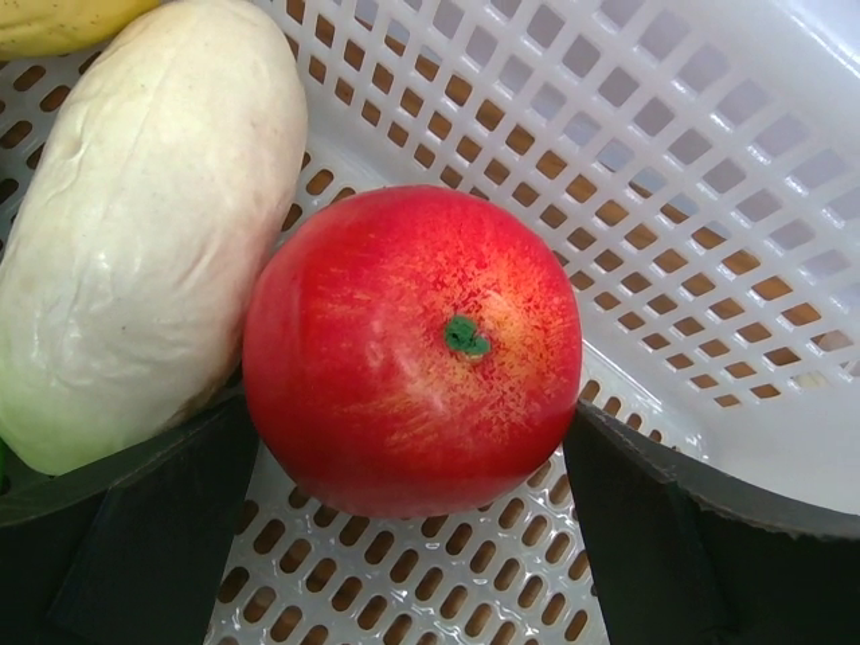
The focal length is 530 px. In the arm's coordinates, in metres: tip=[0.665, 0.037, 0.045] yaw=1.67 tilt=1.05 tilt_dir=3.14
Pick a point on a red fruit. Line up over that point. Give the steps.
Red fruit: pixel (413, 356)
Going straight down, the gripper lands at: (409, 413)
Offset right in the picture ≈ -0.007 m
Offset up in the picture ≈ 0.007 m
Picture right, in the arm's axes = (cos(yaw), sin(yaw)) = (cos(1.67), sin(1.67)) = (-0.099, 0.995)
Picture up, in the arm's axes = (-sin(yaw), cos(yaw)) = (-0.995, -0.099)
Move = offset right · picture right + offset up · picture up = -0.007 · (-0.099, 0.995) + 0.007 · (-0.995, -0.099) = (-0.006, -0.008) m
Target = tip + move = (0.665, 0.037) + (-0.006, -0.008) = (0.659, 0.029) m
Length of the move = √((-0.006)² + (-0.008)²) = 0.010 m
Lined up already (within 0.02 m)? 0.010 < 0.02, so yes
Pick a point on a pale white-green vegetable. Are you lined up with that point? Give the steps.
Pale white-green vegetable: pixel (159, 198)
Going straight down, the gripper lands at: (409, 413)
Offset right in the picture ≈ -0.058 m
Offset up in the picture ≈ 0.041 m
Picture right, in the arm's axes = (cos(yaw), sin(yaw)) = (cos(1.67), sin(1.67)) = (-0.099, 0.995)
Picture up, in the arm's axes = (-sin(yaw), cos(yaw)) = (-0.995, -0.099)
Move = offset right · picture right + offset up · picture up = -0.058 · (-0.099, 0.995) + 0.041 · (-0.995, -0.099) = (-0.035, -0.062) m
Target = tip + move = (0.665, 0.037) + (-0.035, -0.062) = (0.630, -0.025) m
Length of the move = √((-0.035)² + (-0.062)²) = 0.071 m
Lined up (within 0.02 m)? 0.071 ≥ 0.02, so no
